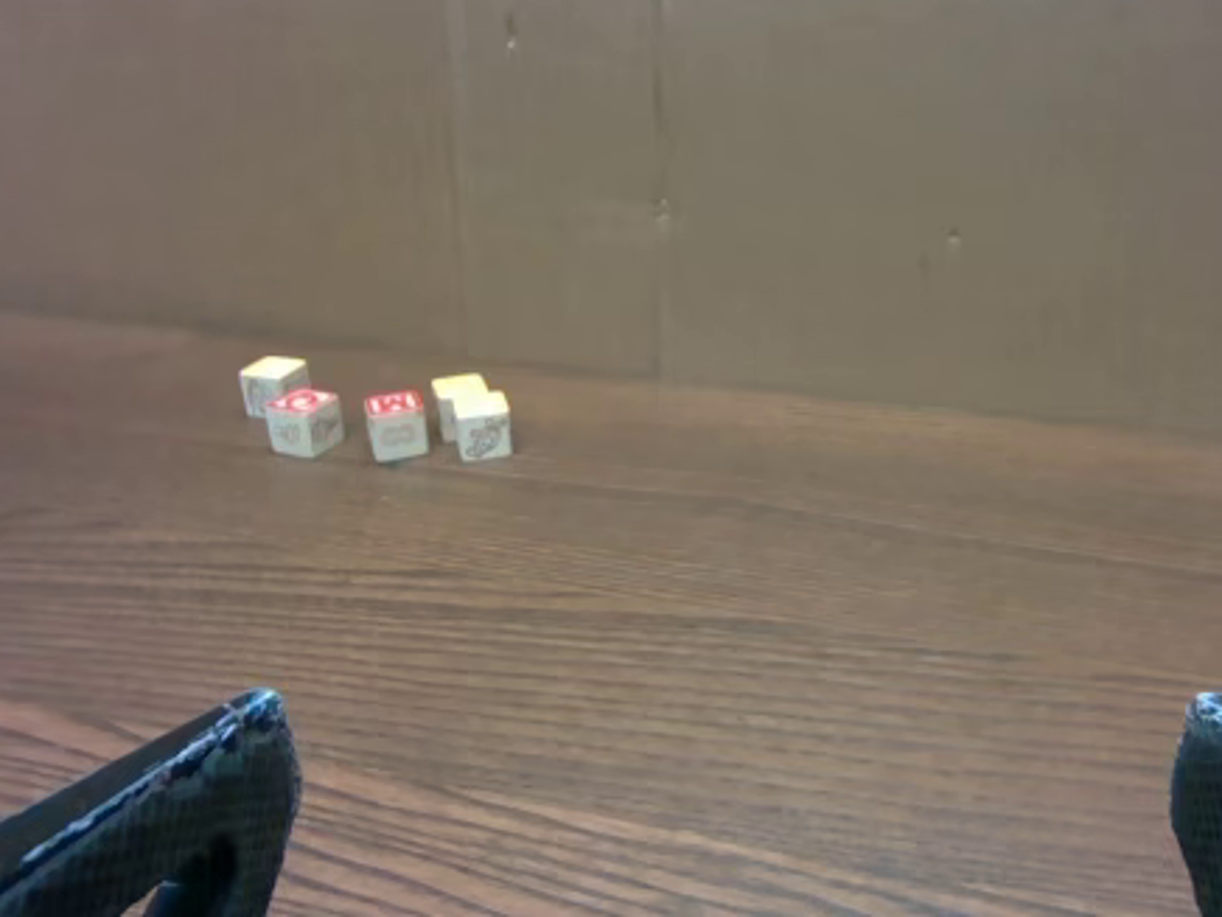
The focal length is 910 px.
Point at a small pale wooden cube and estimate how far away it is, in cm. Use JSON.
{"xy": [304, 416], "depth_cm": 52.8}
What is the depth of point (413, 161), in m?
0.629
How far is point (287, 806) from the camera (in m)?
0.094
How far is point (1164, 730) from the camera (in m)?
0.355
